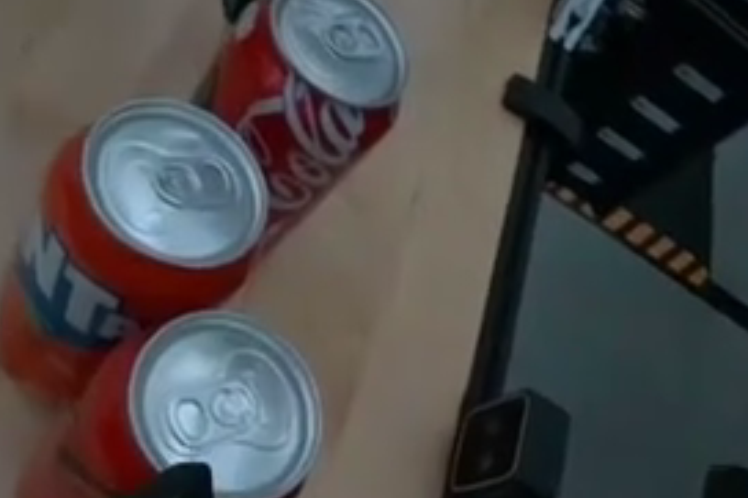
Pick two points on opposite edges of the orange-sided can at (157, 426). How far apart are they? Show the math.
Physical size ~ 7.4 cm
Endpoints: (59, 426), (320, 426)
Apparent size = 320 - 59 = 261 px
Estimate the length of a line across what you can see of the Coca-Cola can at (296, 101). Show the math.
Physical size ~ 5.9 cm
Endpoints: (231, 36), (355, 160)
Apparent size = sqrt((355 - 231)**2 + (160 - 36)**2) = 175 px
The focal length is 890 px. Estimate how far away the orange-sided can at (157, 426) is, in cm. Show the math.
Distance = focal length * physical size / apparent size = 890 * 7.4 / 261 = 25.2 cm
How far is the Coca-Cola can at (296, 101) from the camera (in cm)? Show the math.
Distance = focal length * physical size / apparent size = 890 * 5.9 / 175 = 30.0 cm
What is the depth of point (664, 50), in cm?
68.6
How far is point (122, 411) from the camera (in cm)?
22.3
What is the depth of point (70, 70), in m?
0.39
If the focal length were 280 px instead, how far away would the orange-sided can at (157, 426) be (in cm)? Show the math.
Distance = focal length * physical size / apparent size = 280 * 7.4 / 261 = 7.9 cm
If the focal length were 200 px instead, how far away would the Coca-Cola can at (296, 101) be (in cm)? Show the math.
Distance = focal length * physical size / apparent size = 200 * 5.9 / 175 = 6.7 cm
